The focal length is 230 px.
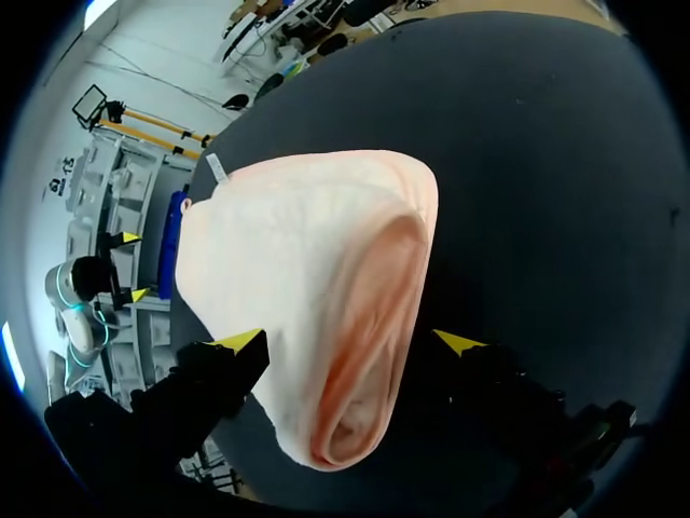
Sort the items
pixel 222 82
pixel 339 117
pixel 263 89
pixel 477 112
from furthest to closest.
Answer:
pixel 222 82 → pixel 263 89 → pixel 339 117 → pixel 477 112

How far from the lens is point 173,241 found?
55.00 inches

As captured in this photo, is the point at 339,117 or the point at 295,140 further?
the point at 295,140

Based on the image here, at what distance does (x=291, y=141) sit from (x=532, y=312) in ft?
0.781

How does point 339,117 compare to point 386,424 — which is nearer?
point 386,424

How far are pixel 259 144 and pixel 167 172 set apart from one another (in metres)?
2.240

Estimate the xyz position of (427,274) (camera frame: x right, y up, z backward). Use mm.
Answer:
(38, -10, -109)

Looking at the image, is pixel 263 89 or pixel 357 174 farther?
pixel 263 89

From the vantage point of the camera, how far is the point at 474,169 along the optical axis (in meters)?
0.098

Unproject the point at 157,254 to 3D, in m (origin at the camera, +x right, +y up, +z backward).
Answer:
(-1.894, 0.011, -1.648)

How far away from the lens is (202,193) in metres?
0.431

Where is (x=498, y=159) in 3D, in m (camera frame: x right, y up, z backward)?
(0.075, 0.049, -0.090)

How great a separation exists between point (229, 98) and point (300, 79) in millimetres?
2502

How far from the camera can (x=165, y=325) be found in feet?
4.720

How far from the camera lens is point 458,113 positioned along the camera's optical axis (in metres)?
0.105

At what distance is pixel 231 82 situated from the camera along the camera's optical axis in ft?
5.684

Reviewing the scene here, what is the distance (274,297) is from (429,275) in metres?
0.086

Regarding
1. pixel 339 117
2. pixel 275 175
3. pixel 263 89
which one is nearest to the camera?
pixel 339 117

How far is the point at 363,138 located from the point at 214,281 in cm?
18.8

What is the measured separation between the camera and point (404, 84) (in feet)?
0.428

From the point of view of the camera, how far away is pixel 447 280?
0.333ft

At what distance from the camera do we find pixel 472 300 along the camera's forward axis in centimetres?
9.2

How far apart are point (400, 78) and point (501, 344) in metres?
0.187
